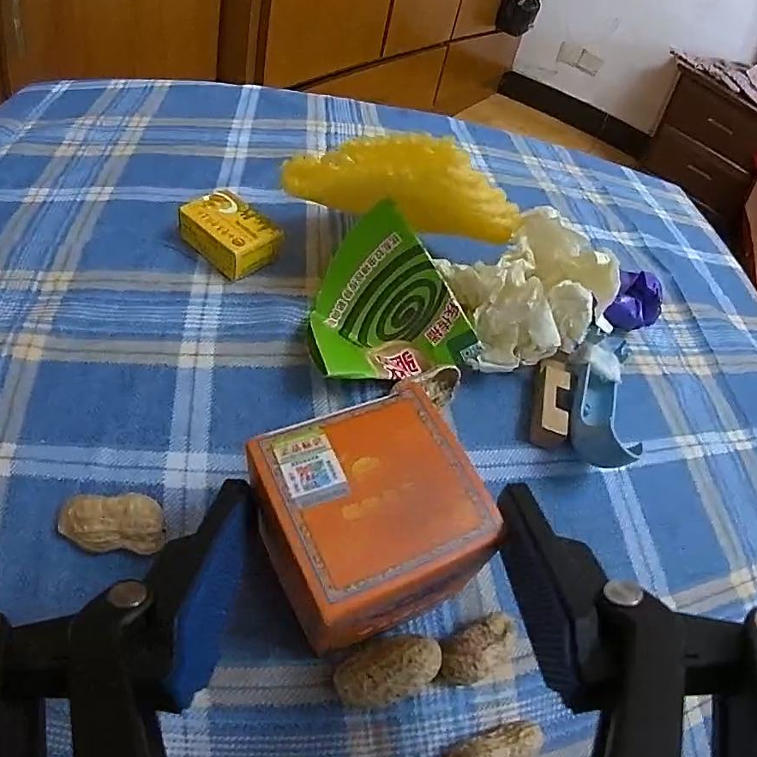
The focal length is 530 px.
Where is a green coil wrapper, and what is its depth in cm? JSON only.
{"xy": [388, 304], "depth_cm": 19.7}
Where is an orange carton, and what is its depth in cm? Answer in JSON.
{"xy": [380, 519], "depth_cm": 10.3}
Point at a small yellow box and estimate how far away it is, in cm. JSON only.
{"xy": [230, 231], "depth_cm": 20.6}
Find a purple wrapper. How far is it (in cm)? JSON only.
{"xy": [637, 300], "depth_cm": 22.7}
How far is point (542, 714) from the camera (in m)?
0.122
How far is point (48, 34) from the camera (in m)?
0.501
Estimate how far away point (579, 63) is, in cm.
181.9
